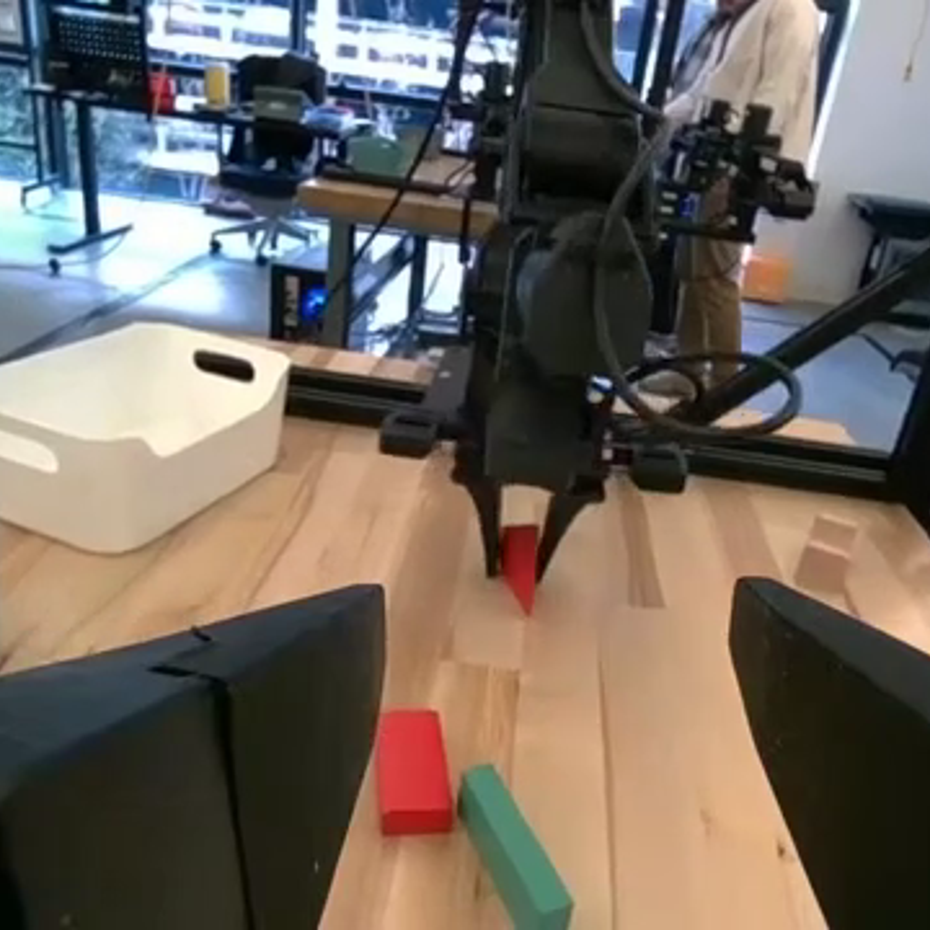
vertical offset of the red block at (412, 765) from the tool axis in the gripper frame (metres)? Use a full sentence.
In the gripper's own frame, the vertical correction needed to align with the red block at (412, 765) is 0.191 metres down.

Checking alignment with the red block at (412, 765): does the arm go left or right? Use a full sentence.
Relative to the gripper, the red block at (412, 765) is on the left.

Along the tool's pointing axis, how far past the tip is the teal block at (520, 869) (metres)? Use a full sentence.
The forward distance from the fingertips along the tool axis to the teal block at (520, 869) is 0.149 metres.

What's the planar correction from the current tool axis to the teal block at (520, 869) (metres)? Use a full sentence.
The in-plane displacement from the gripper axis to the teal block at (520, 869) amounts to 0.004 metres right and 0.193 metres down.

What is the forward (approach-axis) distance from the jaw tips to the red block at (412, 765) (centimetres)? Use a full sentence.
Depth-wise, along the approach, the red block at (412, 765) lies in front of the fingers by 20.5 centimetres.

